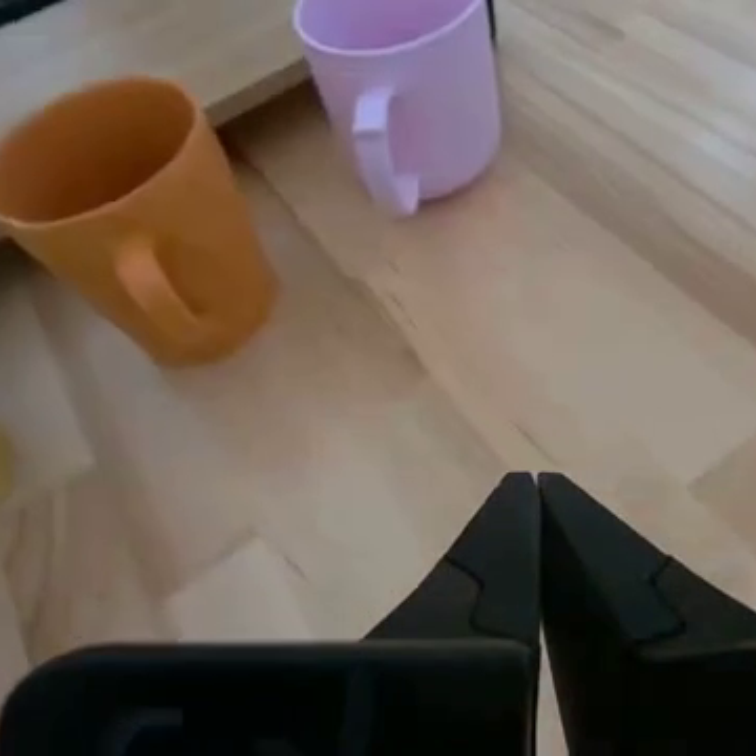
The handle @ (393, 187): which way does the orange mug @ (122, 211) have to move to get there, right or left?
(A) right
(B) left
(A) right
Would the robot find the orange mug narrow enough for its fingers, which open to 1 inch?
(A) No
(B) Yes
(A) No
